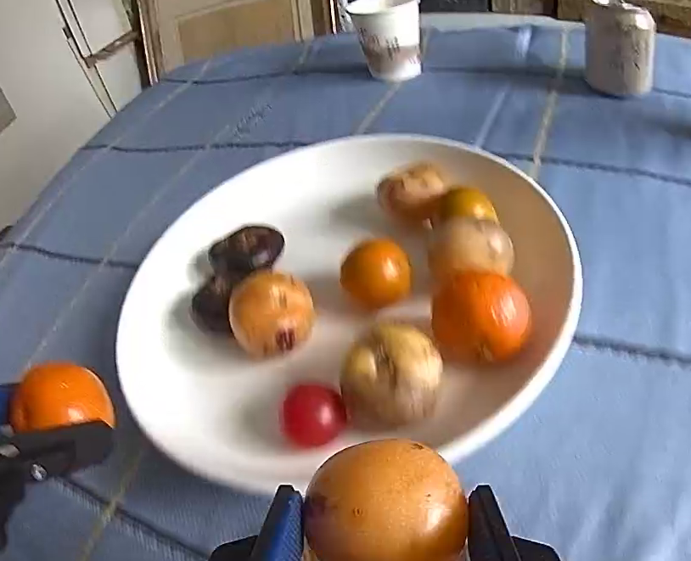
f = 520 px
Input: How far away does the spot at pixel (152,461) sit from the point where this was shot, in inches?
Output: 10.3 in
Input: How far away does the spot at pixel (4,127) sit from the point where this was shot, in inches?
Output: 46.3 in
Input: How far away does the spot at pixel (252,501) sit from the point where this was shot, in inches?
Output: 9.1 in
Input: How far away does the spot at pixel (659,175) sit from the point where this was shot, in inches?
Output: 13.0 in
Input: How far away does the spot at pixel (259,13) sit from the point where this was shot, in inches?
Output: 51.0 in
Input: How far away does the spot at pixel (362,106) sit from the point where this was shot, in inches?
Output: 19.1 in
